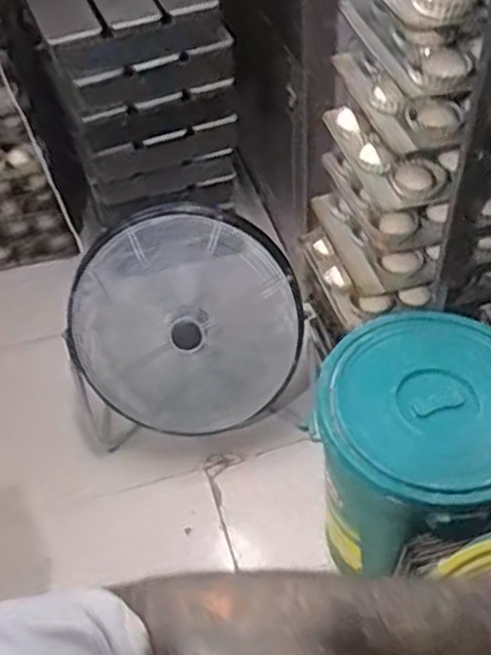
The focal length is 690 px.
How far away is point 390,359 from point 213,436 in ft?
2.040

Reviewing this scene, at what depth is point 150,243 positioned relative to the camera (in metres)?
1.576

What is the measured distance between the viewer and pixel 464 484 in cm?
112.7

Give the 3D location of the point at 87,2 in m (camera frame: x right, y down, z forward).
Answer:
(-0.412, -0.853, 2.056)

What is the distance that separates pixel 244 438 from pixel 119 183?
2.709 ft

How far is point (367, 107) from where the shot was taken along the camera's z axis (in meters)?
1.242

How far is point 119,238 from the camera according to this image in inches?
61.28

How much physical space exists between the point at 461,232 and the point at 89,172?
3.730 ft

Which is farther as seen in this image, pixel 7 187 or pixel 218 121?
pixel 7 187

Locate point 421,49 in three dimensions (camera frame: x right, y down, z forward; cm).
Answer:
(27.3, -42.0, 111.4)

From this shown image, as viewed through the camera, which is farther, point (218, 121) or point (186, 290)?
point (218, 121)

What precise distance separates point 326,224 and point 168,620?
1.237 meters

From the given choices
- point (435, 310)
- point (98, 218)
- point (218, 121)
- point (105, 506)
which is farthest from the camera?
point (98, 218)

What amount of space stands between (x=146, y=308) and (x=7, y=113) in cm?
84.4

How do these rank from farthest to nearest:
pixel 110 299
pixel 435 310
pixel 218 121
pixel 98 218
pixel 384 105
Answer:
1. pixel 98 218
2. pixel 218 121
3. pixel 110 299
4. pixel 435 310
5. pixel 384 105

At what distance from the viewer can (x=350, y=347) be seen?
1.340 m

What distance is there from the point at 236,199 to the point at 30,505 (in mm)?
1123

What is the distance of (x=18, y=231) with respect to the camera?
7.641 feet

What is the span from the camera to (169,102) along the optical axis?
190.9 centimetres

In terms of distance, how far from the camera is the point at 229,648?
0.352m

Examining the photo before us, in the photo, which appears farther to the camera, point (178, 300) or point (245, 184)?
point (245, 184)

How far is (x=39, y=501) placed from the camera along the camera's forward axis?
1811 mm

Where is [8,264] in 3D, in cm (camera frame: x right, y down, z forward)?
(-76.4, -19.0, 240.0)
